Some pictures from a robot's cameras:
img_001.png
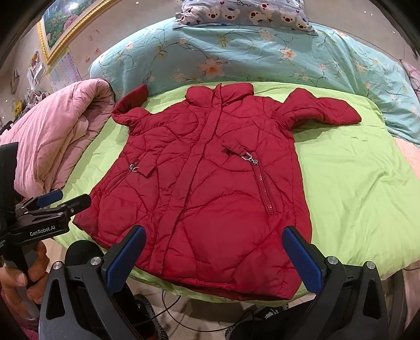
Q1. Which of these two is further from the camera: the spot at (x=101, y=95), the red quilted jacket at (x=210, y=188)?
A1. The spot at (x=101, y=95).

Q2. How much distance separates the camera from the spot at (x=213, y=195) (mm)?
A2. ~298 mm.

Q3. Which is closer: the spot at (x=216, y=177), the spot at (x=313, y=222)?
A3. The spot at (x=313, y=222).

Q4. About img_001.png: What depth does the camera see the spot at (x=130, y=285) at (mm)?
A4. ~571 mm.

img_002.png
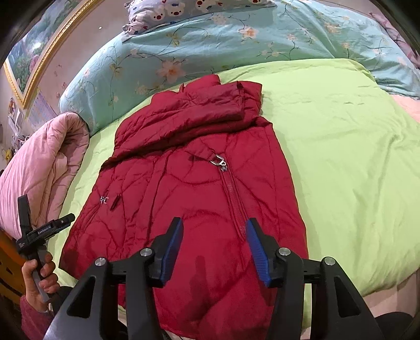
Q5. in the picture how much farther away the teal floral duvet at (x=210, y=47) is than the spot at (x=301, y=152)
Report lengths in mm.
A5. ~191 mm.

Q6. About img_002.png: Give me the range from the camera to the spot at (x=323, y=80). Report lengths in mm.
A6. ~345 mm.

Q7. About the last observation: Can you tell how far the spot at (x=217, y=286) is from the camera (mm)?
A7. ~134 mm.

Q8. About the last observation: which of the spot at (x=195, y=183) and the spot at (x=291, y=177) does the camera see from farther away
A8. The spot at (x=195, y=183).

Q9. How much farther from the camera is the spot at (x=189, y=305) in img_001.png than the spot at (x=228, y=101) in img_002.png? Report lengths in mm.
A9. 184 mm.

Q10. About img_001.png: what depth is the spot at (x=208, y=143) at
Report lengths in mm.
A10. ~415 mm.

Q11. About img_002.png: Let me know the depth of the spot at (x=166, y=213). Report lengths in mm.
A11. ~248 mm.

